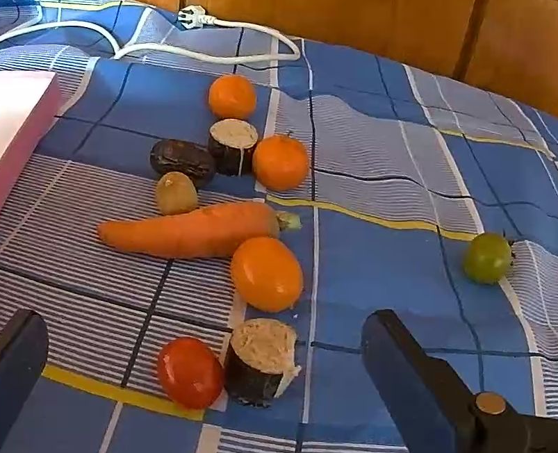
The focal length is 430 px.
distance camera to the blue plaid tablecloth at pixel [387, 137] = 36.7 cm.
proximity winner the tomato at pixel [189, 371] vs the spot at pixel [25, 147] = The tomato at pixel [189, 371].
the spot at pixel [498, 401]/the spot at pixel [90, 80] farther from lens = The spot at pixel [90, 80].
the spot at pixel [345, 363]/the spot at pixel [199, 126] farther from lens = The spot at pixel [199, 126].
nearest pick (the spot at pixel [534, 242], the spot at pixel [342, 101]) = The spot at pixel [534, 242].
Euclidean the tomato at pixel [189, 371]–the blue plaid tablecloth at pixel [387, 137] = 28.2 cm.
